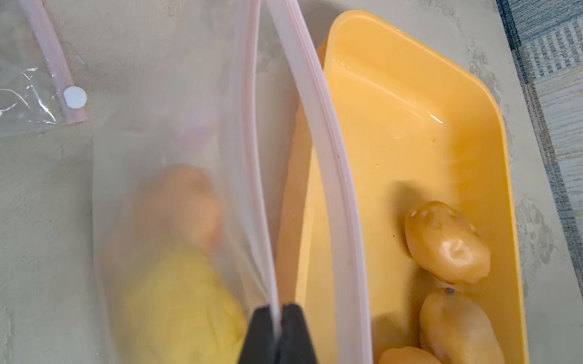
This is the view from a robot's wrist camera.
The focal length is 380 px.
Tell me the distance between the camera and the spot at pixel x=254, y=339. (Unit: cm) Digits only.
8.7
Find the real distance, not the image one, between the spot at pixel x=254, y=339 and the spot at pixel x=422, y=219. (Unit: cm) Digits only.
31.9
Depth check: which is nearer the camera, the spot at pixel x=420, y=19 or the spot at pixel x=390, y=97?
spot at pixel x=390, y=97
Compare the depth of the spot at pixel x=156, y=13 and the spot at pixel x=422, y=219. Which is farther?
spot at pixel x=422, y=219
